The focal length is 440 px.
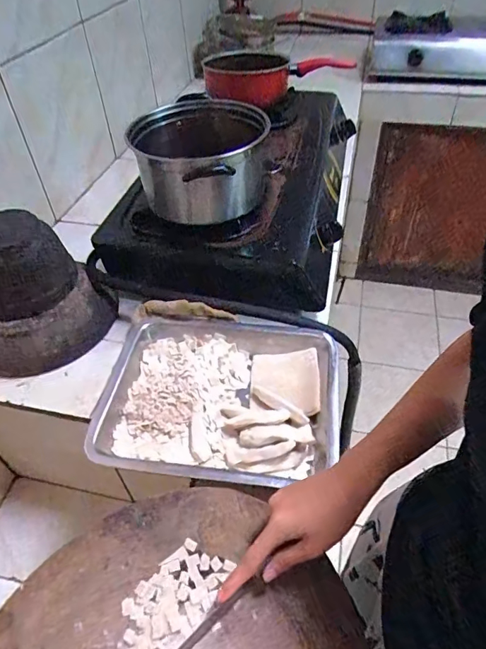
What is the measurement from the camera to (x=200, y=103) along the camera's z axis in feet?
2.504

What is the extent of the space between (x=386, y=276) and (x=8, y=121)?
1.600 m

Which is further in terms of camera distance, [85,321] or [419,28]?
[419,28]

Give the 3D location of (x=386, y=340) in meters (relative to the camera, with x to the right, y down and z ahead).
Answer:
(0.591, 0.065, 1.827)

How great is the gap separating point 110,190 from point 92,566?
0.917 metres

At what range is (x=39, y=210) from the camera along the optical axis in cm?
91.1

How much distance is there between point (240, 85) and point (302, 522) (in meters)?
0.862

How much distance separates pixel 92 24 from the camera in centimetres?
106.3

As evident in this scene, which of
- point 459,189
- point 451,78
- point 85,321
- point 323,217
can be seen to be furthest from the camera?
point 459,189

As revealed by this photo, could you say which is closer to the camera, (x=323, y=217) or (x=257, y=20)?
(x=323, y=217)

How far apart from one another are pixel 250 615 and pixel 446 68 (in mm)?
1796

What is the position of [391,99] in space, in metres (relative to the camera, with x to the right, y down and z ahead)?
(0.510, -0.771, 1.524)

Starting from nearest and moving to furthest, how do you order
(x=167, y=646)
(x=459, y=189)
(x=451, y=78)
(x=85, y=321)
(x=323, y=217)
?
(x=167, y=646) → (x=85, y=321) → (x=323, y=217) → (x=451, y=78) → (x=459, y=189)

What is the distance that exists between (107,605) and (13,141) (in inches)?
31.17

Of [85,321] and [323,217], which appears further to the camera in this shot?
[323,217]

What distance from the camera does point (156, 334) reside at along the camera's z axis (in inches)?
26.66

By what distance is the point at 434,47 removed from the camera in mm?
1578

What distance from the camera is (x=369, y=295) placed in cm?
195.5

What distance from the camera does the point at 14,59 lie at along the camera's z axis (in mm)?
765

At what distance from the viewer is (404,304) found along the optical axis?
1939mm

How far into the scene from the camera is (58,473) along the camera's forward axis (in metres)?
0.797

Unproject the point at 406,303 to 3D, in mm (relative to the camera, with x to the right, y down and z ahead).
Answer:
(713, -91, 1939)

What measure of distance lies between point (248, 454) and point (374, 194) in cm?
149.0
